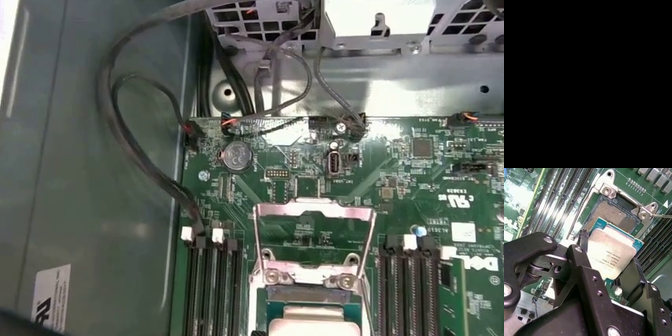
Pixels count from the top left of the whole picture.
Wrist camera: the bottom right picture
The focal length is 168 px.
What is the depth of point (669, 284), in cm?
19.9
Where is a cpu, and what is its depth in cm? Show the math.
Location: (610, 250)
Edge pixels: (587, 239), (628, 263)
Span in the image = sqrt((628 - 587)^2 + (263 - 239)^2) = 48 px
Physical span ≈ 4.3 cm
Depth = focal length * physical span / span in the image = 168 * 4.3 / 48 = 15.0 cm
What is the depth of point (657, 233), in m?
0.189
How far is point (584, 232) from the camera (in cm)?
14.3
